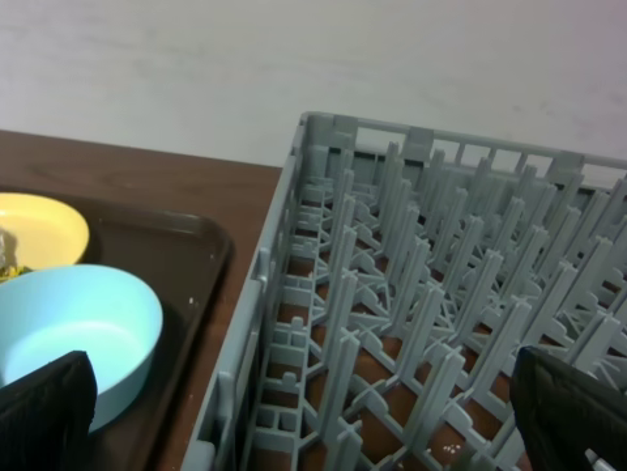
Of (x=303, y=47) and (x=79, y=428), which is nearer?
(x=79, y=428)

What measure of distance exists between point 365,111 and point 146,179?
0.956ft

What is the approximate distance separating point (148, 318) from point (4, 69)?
1.587ft

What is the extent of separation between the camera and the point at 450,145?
1.816ft

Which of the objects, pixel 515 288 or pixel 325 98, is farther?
pixel 325 98

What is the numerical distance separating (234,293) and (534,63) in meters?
0.468

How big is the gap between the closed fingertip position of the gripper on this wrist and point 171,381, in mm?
210

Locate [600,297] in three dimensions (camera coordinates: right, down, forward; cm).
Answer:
(28.7, 6.2, 43.5)

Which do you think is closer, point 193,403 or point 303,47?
point 193,403

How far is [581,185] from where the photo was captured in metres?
0.510

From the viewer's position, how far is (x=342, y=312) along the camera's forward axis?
0.894 feet

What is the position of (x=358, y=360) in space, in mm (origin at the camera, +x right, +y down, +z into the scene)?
(33, 93, 319)

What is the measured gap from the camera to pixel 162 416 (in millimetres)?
254

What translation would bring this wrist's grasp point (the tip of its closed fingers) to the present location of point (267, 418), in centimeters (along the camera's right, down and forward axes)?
(-2.4, 7.8, 16.4)

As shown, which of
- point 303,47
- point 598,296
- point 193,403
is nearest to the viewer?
point 193,403

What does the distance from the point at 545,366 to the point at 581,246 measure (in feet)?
1.517

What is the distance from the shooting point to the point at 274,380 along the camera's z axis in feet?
0.910

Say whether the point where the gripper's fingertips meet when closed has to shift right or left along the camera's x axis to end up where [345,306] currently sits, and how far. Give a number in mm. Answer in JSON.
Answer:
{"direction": "right", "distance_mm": 25}

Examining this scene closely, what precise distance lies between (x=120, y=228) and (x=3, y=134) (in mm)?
313

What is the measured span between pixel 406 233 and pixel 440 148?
0.745 feet

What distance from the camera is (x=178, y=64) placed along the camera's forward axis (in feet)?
1.738

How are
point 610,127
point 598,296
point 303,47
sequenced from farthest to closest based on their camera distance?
1. point 610,127
2. point 303,47
3. point 598,296

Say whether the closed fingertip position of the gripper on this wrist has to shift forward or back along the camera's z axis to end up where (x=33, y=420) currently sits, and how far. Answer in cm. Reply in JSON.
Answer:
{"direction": "back", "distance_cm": 2.2}

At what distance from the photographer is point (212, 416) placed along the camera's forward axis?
0.546 ft

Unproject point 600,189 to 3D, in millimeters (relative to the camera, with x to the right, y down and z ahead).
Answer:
(331, -54, 503)

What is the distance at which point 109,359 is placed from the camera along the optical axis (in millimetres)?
277

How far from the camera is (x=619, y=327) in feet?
1.098
